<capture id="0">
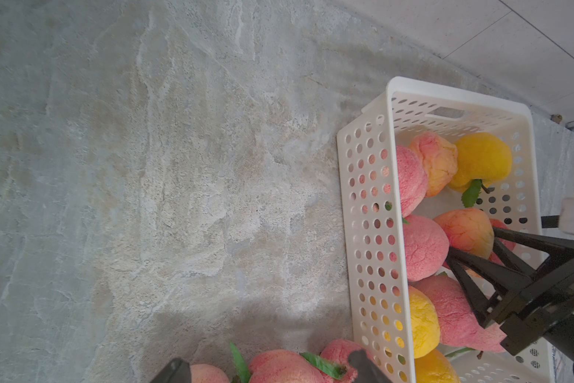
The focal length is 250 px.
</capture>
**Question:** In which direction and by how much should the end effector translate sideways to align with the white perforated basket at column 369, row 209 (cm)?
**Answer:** Right: 9.4 centimetres.

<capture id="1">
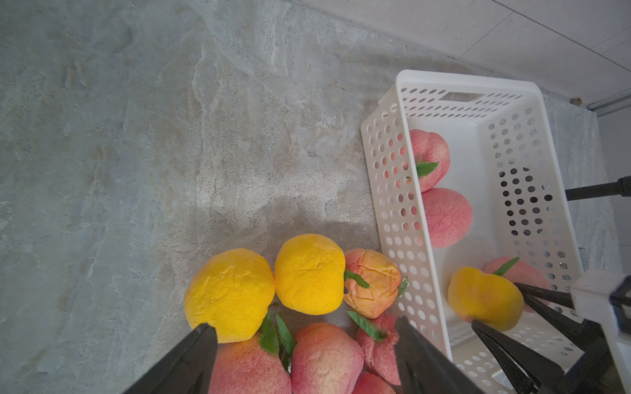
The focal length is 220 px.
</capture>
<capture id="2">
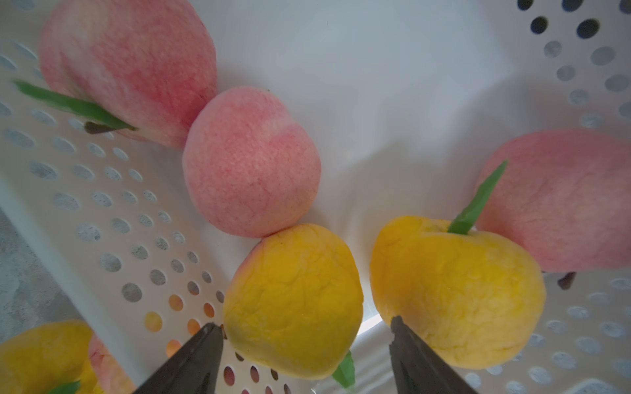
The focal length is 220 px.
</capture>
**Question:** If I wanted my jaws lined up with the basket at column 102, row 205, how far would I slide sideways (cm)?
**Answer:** Left: 9.9 centimetres.

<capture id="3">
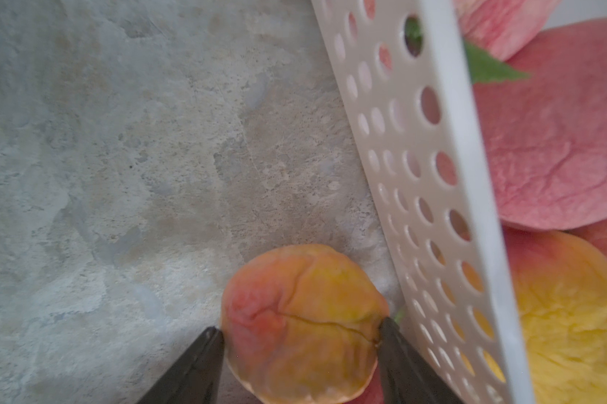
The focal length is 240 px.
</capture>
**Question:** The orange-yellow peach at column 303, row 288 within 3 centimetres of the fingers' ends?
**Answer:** Yes.

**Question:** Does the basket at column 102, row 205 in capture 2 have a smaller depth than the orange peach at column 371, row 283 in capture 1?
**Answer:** Yes.

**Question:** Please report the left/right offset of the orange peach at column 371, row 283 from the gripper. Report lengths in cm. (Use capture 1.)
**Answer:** Right: 6.2 centimetres.

